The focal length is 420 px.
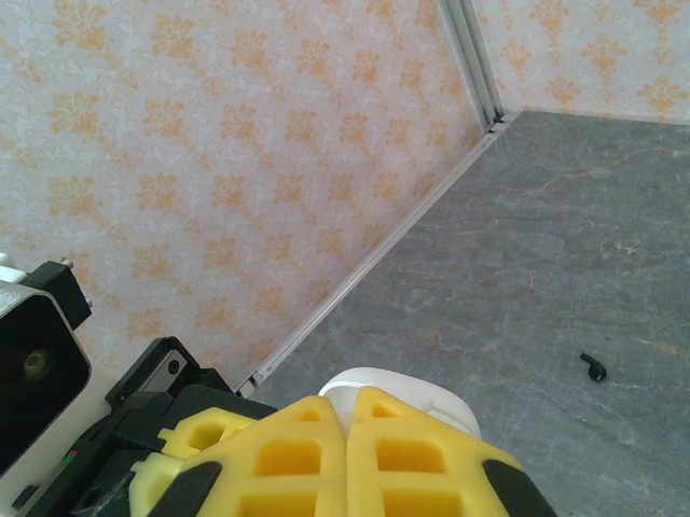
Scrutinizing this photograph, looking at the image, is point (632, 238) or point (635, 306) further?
point (632, 238)

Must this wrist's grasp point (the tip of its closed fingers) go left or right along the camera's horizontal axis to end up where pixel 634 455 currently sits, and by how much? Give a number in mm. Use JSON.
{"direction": "right", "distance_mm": 246}

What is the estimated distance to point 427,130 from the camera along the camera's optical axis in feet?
2.496

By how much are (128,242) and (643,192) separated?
658 mm

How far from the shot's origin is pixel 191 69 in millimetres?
517

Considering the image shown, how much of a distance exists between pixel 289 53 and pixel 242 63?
0.070 metres

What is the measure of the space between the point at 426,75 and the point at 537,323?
459mm

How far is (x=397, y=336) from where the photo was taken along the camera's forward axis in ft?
1.854

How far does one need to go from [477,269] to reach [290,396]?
312 millimetres

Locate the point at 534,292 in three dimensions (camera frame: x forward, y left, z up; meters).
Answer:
(0.507, -0.223, -0.045)

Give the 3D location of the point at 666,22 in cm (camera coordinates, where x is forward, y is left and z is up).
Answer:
(50.1, -38.0, 27.9)

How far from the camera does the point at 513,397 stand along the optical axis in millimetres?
439

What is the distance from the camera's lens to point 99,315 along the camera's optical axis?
55.6 centimetres

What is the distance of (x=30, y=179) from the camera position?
1.529 ft

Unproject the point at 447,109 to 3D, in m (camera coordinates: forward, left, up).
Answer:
(0.768, -0.180, 0.267)

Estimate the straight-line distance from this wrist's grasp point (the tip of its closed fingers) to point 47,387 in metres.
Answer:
0.092

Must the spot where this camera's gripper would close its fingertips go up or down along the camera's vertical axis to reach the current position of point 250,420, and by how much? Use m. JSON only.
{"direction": "down", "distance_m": 0.020}

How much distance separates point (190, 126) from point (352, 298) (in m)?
0.333

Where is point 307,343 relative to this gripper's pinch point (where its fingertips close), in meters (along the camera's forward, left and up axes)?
(0.546, 0.063, -0.098)

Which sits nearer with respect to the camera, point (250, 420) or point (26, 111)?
point (250, 420)

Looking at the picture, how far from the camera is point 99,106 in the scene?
47.8 cm

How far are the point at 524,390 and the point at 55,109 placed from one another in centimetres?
58.9

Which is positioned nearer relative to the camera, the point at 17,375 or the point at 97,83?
the point at 17,375

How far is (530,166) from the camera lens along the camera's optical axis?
64.8 centimetres

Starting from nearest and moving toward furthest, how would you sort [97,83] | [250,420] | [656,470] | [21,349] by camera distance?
[21,349], [250,420], [656,470], [97,83]

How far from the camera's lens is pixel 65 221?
49.8 centimetres

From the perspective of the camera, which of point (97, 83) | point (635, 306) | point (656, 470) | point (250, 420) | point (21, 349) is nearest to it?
point (21, 349)
